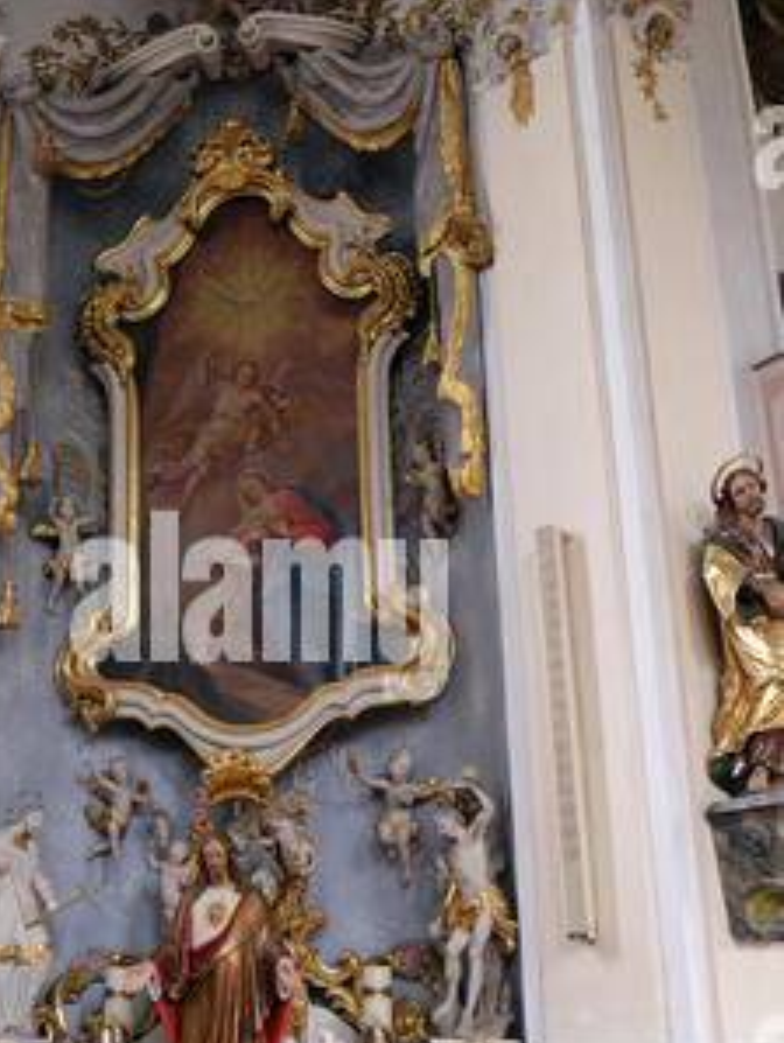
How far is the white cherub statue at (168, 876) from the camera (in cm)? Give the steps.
Endpoints: (152, 852), (166, 925)
Real size ≈ 32.7 cm
Size in pixels = √((166 - 152)² + (925 - 852)²) = 74 px
Focal length ≈ 1370 px
Distance = focal length × real size / size in pixels = 1370 × 32.7 / 74 = 605.4 cm
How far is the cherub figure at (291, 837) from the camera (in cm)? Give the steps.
Endpoints: (278, 804), (300, 878)
Real size ≈ 33.7 cm
Size in pixels = √((300 - 278)² + (878 - 804)²) = 77 px
Distance = focal length × real size / size in pixels = 1370 × 33.7 / 77 = 599.6 cm
